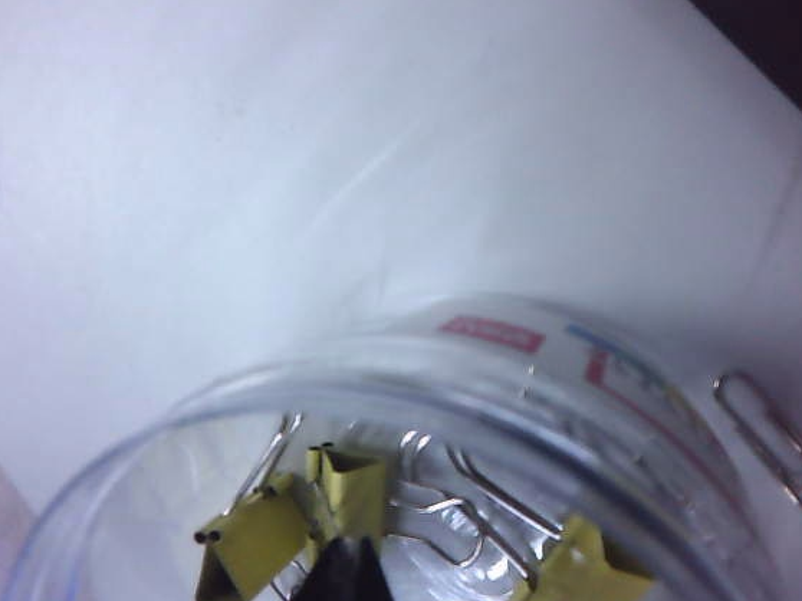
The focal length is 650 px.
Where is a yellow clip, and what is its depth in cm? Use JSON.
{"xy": [253, 539], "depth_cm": 12.5}
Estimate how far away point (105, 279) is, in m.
0.152
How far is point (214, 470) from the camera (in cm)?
14.9
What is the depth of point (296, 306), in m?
0.137
